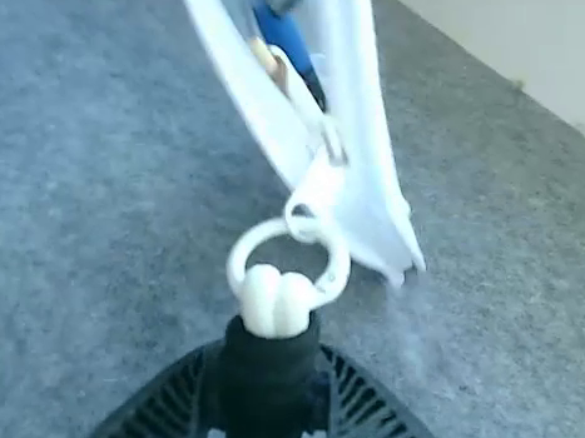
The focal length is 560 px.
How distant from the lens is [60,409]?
0.22m

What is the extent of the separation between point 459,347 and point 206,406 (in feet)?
0.66

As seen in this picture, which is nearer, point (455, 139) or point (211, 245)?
point (211, 245)

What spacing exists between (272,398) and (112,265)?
0.17 meters

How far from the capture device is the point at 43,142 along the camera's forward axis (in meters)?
0.31

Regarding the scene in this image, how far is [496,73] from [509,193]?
15.7 cm

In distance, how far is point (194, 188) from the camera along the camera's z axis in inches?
12.30

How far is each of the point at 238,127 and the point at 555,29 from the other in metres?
0.26

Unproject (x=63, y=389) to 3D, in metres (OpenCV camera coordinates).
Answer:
(-0.090, 0.067, 0.222)

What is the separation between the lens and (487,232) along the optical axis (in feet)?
1.13

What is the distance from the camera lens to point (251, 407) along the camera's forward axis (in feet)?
0.36

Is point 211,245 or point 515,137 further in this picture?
point 515,137

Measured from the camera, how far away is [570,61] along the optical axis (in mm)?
437

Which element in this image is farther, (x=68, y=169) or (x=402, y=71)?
(x=402, y=71)

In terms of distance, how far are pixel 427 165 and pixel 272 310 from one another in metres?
0.28

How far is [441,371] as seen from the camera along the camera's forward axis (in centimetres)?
26.9

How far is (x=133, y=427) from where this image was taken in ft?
0.31

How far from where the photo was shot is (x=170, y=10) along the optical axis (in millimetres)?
428

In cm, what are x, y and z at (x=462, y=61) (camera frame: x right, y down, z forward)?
(14.5, -13.4, 48.7)

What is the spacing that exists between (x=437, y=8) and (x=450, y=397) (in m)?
0.37

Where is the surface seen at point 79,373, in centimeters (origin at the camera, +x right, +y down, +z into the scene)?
(-8.6, 6.3, 22.8)
